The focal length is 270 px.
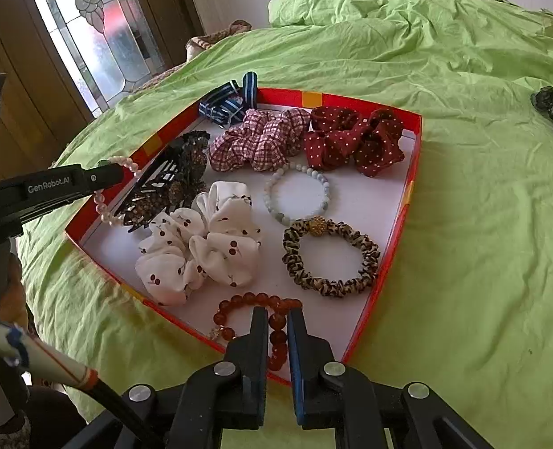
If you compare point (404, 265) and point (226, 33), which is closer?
point (404, 265)

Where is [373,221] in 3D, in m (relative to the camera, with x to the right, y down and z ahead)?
(0.069, -0.003, 0.188)

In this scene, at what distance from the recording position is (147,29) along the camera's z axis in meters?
0.78

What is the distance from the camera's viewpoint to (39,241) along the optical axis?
0.26 m

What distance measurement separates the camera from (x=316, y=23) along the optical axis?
0.51 meters

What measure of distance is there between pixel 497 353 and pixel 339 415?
0.422 ft

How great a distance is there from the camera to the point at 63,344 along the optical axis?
0.16m

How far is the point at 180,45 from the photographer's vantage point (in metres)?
0.92

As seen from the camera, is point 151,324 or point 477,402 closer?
point 477,402

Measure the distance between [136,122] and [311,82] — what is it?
0.898ft

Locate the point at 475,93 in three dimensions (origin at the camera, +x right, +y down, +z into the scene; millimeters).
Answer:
(293, -200, 291)

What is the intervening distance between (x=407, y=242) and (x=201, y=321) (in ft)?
0.48

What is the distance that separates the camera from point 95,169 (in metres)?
0.18

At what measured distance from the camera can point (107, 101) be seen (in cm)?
80.1

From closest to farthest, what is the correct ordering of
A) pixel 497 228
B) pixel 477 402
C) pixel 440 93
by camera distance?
pixel 477 402 < pixel 497 228 < pixel 440 93

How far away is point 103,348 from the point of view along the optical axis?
150 millimetres

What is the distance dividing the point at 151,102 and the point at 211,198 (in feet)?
1.24
